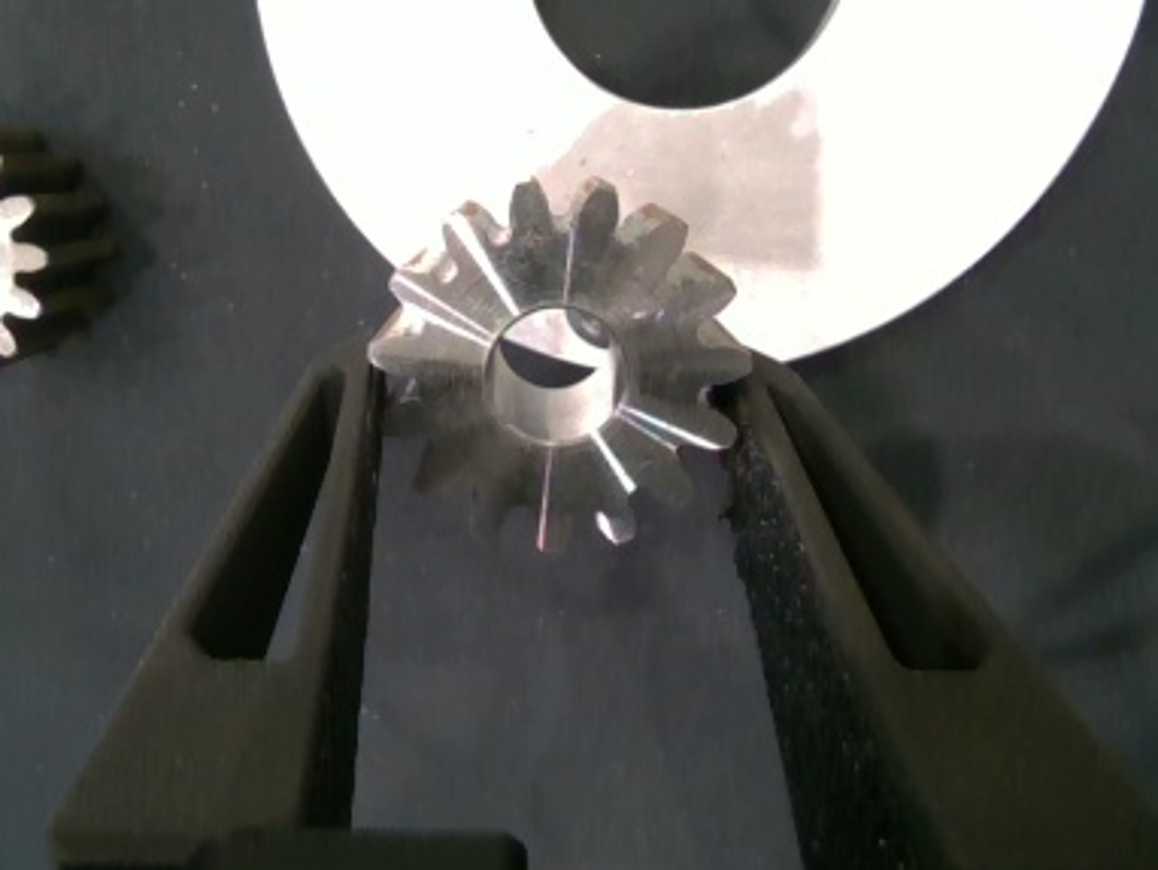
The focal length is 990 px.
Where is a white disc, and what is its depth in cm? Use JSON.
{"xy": [847, 183], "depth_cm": 16.2}
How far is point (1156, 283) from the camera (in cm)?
16.8
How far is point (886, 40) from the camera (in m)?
0.16
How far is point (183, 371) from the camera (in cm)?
18.6
